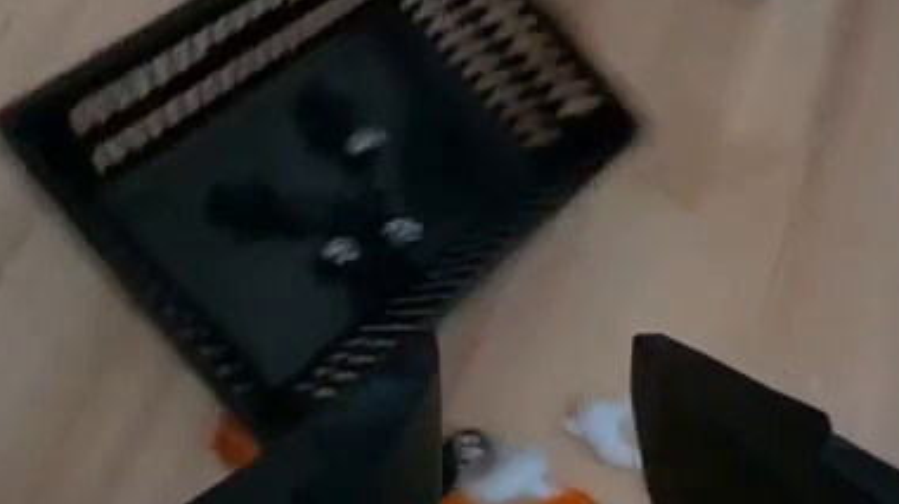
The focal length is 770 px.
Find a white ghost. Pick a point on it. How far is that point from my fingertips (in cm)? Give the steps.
Where the fingertips would meet: pixel (557, 373), depth ~ 11.0 cm
White ghost: pixel (604, 420), depth ~ 27.7 cm
Forward = object depth - fingertip depth = 27.7 - 11.0 = 16.7 cm
Right of the fingertips ~ 3.3 cm
Down from the fingertips ~ 4.6 cm
Distance = sqrt(forward**2 + right**2 + down**2) = sqrt(16.7**2 + 3.3**2 + 4.6**2) = 17.6 cm
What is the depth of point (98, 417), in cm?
22.7
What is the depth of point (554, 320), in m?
0.29
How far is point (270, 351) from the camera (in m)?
0.25
